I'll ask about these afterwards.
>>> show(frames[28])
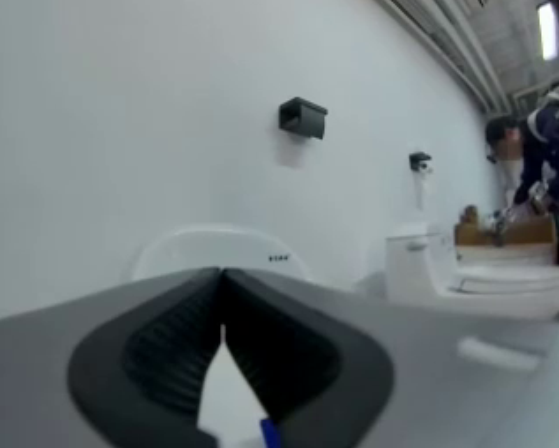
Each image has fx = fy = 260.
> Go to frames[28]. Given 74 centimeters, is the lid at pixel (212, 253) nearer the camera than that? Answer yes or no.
yes
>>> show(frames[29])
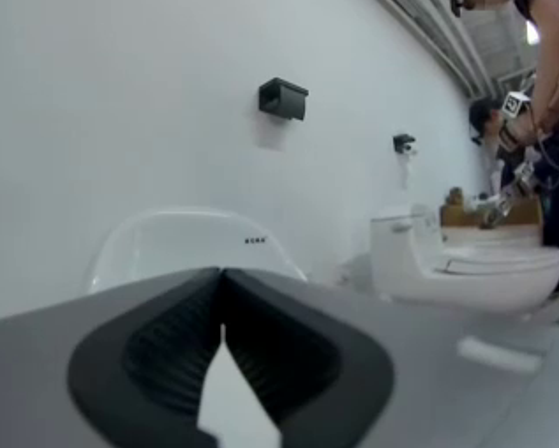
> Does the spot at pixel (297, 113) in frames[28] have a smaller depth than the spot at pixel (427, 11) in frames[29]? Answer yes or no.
yes
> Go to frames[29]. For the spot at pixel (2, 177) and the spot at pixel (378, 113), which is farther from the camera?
the spot at pixel (378, 113)
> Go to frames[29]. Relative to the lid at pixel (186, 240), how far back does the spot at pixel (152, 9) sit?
11.2 centimeters
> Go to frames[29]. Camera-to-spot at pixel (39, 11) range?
35.9 centimeters
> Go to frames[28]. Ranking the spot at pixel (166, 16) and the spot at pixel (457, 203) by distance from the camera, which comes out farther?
the spot at pixel (457, 203)
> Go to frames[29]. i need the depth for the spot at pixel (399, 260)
111.3 centimeters
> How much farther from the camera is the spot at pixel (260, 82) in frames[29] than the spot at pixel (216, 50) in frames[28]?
13.9 centimeters
